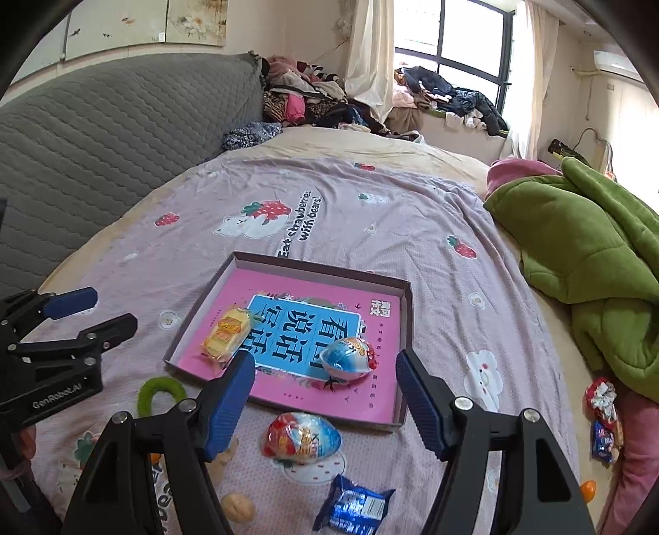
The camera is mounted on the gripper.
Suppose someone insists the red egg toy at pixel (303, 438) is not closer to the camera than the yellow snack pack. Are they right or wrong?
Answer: Wrong.
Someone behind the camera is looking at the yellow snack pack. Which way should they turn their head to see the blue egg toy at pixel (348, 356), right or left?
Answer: Right.
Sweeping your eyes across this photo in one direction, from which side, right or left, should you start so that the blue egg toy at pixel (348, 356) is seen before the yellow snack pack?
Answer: Right.
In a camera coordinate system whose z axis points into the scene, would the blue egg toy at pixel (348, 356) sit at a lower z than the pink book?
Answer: Yes.
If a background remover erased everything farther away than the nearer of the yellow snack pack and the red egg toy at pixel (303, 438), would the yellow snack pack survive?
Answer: No.
